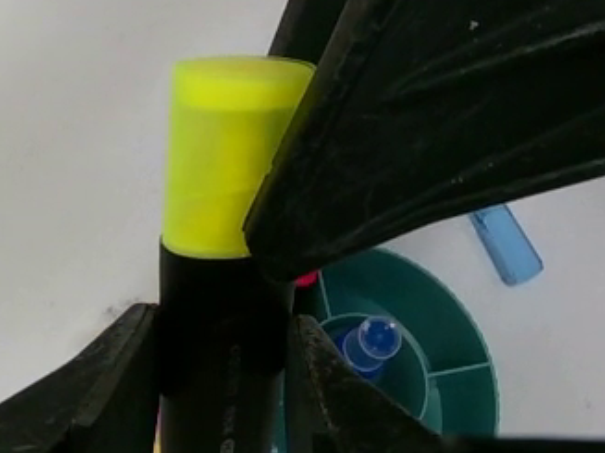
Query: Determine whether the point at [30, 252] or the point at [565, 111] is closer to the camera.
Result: point at [565, 111]
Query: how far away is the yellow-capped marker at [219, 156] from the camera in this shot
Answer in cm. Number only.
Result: 12.2
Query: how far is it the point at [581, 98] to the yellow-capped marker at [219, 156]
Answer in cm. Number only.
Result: 5.9
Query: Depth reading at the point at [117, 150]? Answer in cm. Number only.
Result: 46.3
